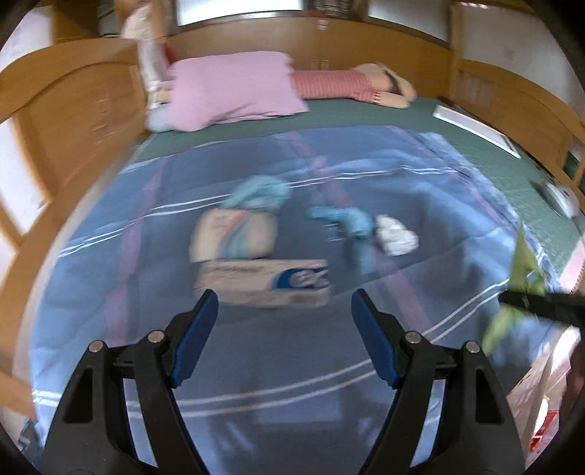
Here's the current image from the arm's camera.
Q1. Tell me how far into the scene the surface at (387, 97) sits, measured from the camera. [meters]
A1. 0.81 meters

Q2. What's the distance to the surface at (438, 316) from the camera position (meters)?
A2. 0.20 meters

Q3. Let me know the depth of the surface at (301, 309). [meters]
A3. 0.23 meters

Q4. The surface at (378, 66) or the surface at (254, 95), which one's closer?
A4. the surface at (254, 95)

